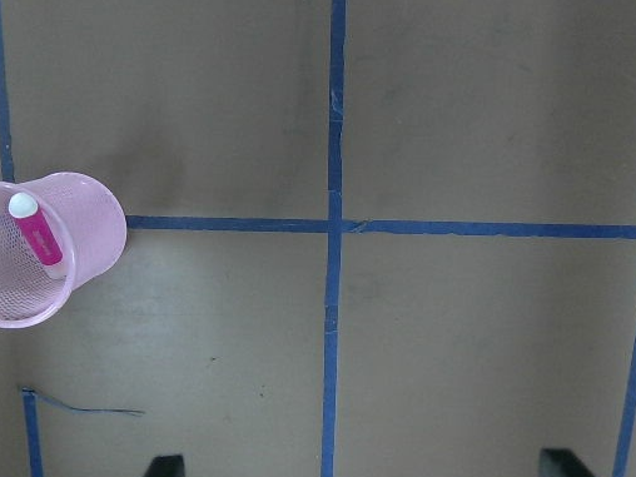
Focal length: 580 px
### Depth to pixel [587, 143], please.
41.7 cm

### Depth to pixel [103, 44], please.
41.5 cm

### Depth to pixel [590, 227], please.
43.0 cm

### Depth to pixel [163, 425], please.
47.6 cm

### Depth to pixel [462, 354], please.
45.5 cm

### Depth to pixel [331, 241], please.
43.9 cm

